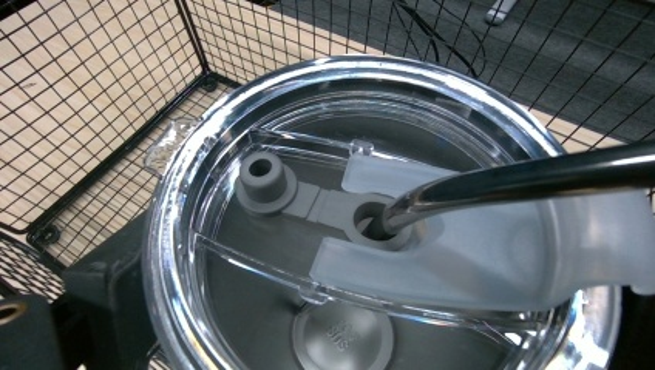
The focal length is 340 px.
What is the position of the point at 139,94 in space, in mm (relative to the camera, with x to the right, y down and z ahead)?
(-178, -86, 317)

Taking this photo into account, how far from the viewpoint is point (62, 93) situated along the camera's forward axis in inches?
12.48

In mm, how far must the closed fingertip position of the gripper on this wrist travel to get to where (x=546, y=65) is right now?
1495

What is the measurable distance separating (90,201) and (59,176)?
0.042 m

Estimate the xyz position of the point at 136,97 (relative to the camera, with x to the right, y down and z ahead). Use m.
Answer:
(-0.179, -0.082, 0.315)

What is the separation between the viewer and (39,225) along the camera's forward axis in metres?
0.245

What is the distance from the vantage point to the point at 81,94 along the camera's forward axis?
317 millimetres

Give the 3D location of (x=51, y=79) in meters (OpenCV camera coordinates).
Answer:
(-0.269, -0.103, 0.326)

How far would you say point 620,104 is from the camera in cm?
115.1

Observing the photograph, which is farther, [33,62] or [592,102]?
[592,102]

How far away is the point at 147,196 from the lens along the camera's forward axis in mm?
262

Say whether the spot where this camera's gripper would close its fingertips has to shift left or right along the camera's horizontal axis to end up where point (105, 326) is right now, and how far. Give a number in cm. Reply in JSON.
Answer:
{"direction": "left", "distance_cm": 4.7}

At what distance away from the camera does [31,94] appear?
31.5 cm

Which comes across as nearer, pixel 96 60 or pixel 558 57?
pixel 96 60

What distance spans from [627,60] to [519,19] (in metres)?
0.429

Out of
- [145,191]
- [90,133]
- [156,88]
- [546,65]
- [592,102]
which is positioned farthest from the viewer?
[546,65]

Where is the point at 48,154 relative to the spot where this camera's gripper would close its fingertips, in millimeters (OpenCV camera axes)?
(-236, -31, 160)

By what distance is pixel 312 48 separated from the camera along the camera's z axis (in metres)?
0.347

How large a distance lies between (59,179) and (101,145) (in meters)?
0.041

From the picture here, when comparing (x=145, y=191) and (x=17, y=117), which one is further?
(x=17, y=117)

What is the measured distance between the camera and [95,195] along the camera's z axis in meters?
0.262

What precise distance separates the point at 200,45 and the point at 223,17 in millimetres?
100

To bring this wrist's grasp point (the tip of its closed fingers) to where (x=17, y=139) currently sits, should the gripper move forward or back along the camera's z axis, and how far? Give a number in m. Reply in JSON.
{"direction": "forward", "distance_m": 0.175}

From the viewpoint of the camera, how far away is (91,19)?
374mm

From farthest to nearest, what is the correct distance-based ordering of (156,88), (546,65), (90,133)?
1. (546,65)
2. (156,88)
3. (90,133)

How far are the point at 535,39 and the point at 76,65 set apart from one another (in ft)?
5.150

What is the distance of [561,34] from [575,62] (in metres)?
0.169
